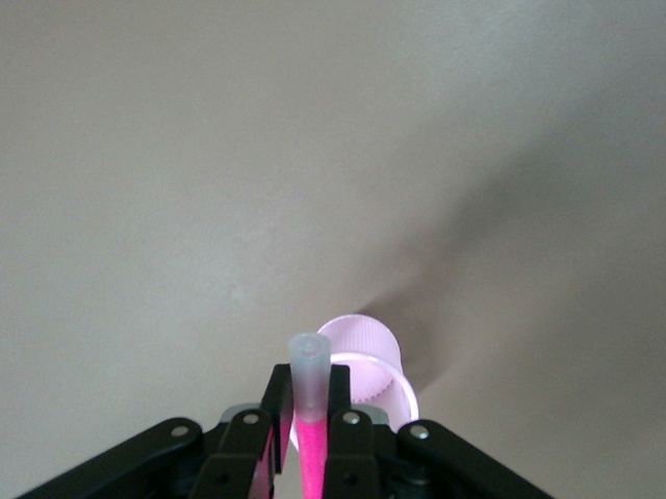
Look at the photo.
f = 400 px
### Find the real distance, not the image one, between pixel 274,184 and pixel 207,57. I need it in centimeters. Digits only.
12.2

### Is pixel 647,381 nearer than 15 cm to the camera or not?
No

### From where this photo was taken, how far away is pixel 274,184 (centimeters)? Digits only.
35.5

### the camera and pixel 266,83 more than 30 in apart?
No

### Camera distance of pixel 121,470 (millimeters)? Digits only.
94

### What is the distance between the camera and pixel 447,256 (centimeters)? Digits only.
35.1

